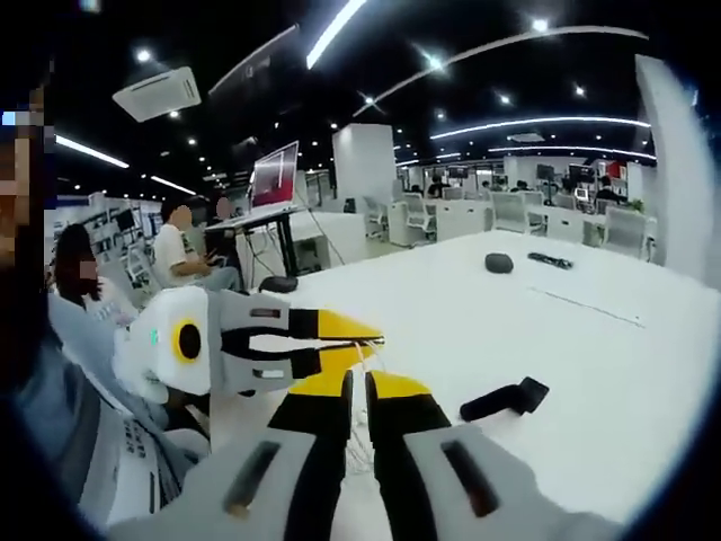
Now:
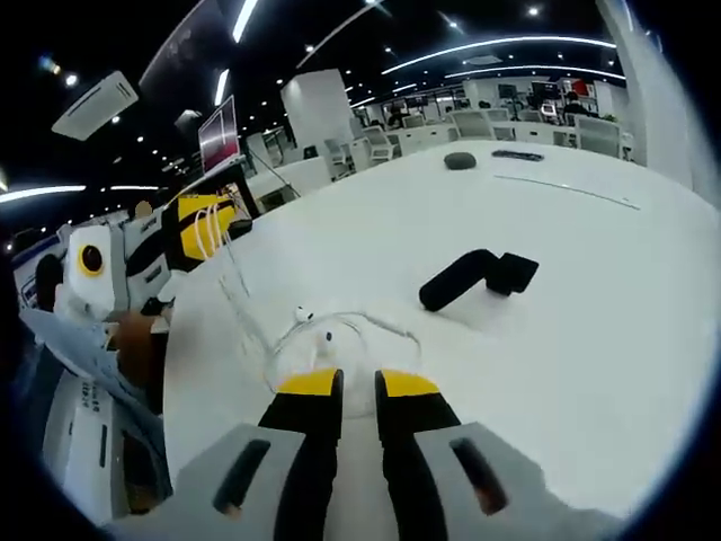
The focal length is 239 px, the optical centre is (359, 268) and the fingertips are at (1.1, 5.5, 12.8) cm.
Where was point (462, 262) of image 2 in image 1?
[494, 395]
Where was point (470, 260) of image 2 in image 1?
[501, 393]
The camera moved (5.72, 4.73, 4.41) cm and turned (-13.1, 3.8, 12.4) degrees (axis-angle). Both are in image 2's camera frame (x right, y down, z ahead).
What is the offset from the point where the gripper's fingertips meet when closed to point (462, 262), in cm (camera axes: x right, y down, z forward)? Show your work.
Match in image 1: (494, 395)
Lens distortion: too large to triangulate
Depth by eye ~ 14.4 cm
Right of the camera ~ 6.7 cm
Down from the camera ~ -0.4 cm
Offset = (right, down, depth) - fingertips = (6.7, -0.4, 14.4) - (1.1, 5.5, 12.8) = (5.6, -5.9, 1.6) cm
Between the fingers? no
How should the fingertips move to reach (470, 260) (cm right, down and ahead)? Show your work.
Match in image 1: (501, 393)
Lens distortion: too large to triangulate
Depth by eye ~ 14.1 cm
Right of the camera ~ 7.1 cm
Down from the camera ~ -0.5 cm
Offset = (right, down, depth) - fingertips = (7.1, -0.5, 14.1) - (1.1, 5.5, 12.8) = (6.0, -6.0, 1.3) cm
Between the fingers? no
